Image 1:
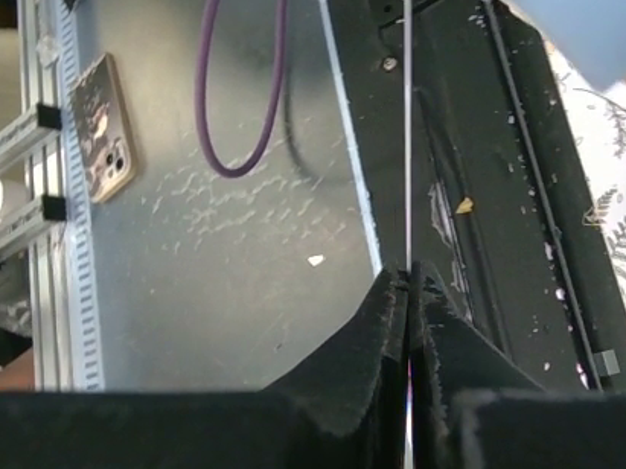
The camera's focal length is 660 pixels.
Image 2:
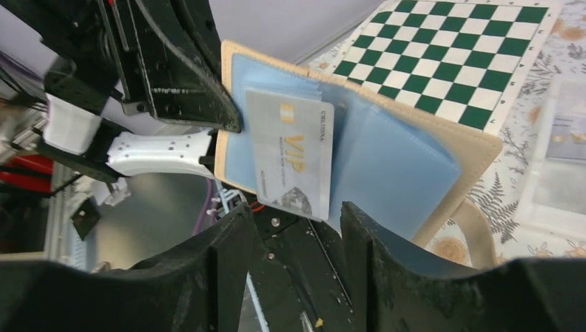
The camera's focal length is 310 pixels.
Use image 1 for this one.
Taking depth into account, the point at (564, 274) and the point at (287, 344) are 22.4 centimetres apart.
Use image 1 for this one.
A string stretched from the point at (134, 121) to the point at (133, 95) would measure 2.8 centimetres.
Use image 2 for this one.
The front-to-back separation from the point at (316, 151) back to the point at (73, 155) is 29.0 centimetres.
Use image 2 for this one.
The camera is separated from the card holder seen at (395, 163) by 15.3 centimetres.
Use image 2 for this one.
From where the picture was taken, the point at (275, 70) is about 16.4 centimetres away.
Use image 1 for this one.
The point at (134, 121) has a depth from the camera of 67.2 centimetres.
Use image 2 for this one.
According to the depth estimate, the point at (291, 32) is 70.2 centimetres from the camera.
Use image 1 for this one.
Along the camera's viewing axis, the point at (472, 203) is 41.6 centimetres out.
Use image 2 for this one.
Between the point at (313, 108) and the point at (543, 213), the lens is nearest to the point at (313, 108).
